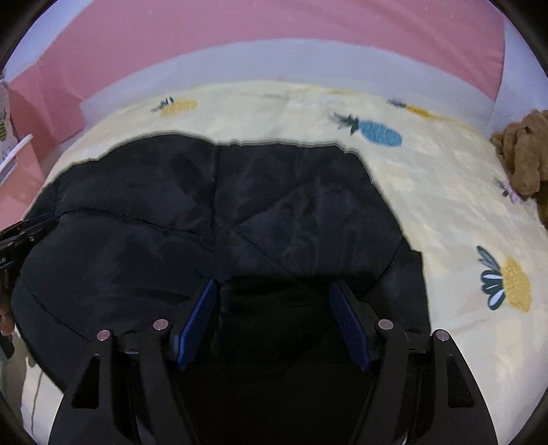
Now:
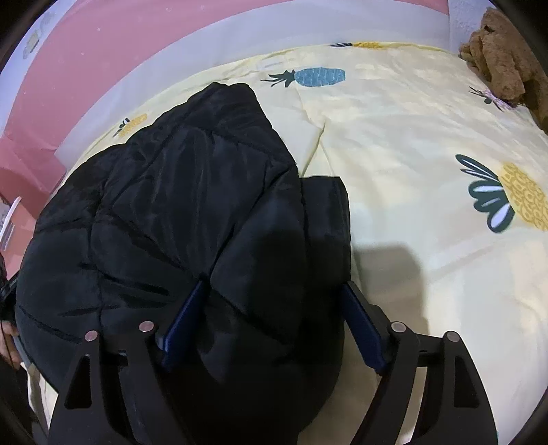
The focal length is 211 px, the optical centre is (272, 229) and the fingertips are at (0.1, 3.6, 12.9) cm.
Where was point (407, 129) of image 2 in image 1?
[447, 215]
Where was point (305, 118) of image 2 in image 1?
[372, 178]
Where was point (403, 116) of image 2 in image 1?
[445, 200]
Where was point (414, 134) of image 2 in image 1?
[452, 221]
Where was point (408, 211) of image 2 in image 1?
[442, 285]
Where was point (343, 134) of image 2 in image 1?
[405, 206]
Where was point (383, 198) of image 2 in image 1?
[429, 271]
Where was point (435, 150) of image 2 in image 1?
[465, 239]
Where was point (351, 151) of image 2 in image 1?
[412, 225]
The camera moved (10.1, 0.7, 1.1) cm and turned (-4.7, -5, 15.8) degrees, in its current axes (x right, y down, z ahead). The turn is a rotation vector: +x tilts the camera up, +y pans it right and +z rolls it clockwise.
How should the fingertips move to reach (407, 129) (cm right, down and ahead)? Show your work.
In image 1: (447, 215)
Lens distortion: too large to triangulate
Depth by eye ≈ 19.4 cm
Right of the camera ≈ 16.1 cm
Down from the camera ≈ -12.0 cm
Offset = (right, down, depth) - fingertips = (16.1, -12.0, 19.4) - (0.1, 3.6, 12.9) = (16.0, -15.6, 6.5) cm
Between the fingers? no
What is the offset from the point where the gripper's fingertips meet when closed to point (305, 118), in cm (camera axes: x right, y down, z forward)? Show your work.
In image 1: (372, 178)
Lens distortion: too large to triangulate
Depth by eye ≈ 25.0 cm
Right of the camera ≈ 4.3 cm
Down from the camera ≈ -14.7 cm
Offset = (right, down, depth) - fingertips = (4.3, -14.7, 25.0) - (0.1, 3.6, 12.9) = (4.2, -18.3, 12.1) cm
Between the fingers? no
